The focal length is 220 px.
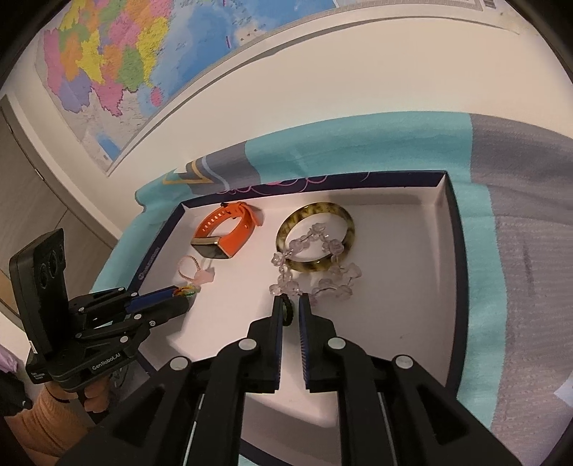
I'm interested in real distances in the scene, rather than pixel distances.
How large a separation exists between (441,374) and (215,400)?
106 mm

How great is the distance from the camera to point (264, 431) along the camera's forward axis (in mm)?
98

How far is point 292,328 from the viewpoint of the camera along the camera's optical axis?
0.438ft

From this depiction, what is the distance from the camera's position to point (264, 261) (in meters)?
0.177

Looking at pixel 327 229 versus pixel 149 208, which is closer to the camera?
pixel 327 229

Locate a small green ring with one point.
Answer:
[286, 310]

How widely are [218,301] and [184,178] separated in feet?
0.891

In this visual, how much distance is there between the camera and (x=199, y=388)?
61mm

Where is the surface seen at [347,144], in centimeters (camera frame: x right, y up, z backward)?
(5.8, 10.2, -19.4)

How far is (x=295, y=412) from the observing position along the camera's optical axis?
3.95 inches

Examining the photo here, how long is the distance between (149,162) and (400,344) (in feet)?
1.687

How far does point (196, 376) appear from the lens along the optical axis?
0.064 metres

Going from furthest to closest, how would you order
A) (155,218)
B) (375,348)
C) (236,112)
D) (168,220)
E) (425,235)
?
(155,218)
(168,220)
(236,112)
(425,235)
(375,348)

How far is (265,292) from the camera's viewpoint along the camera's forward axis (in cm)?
16.0

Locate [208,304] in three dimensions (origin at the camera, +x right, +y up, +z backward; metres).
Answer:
(-0.069, -0.049, -0.177)

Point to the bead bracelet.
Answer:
(318,276)

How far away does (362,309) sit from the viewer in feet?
0.399

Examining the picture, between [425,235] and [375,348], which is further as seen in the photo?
[425,235]

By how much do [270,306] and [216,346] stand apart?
54mm

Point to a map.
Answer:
[118,60]
